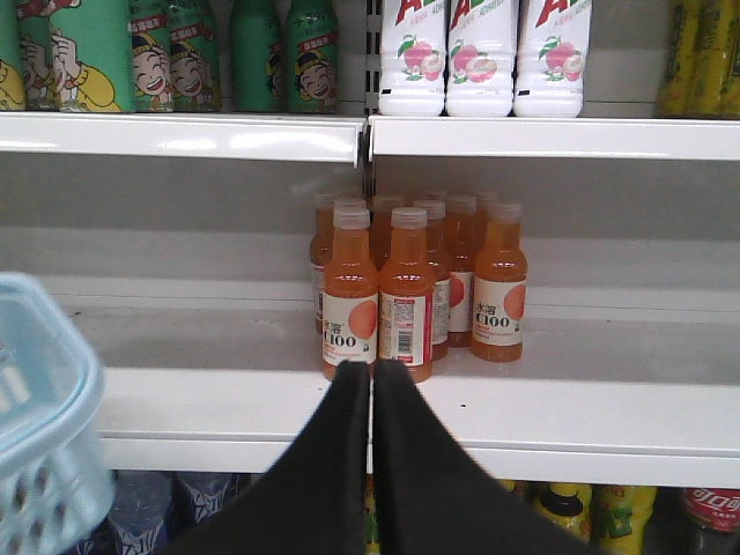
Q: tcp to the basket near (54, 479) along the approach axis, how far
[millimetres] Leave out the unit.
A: 147
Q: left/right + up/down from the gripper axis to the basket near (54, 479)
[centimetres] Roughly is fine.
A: left by 17 / down by 15
